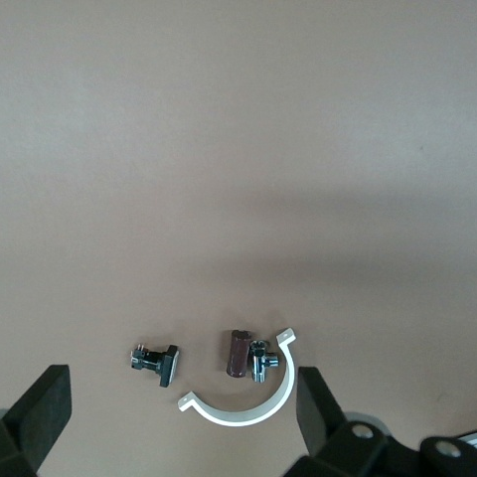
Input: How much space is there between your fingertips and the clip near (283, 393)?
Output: 17.4 inches in a straight line.
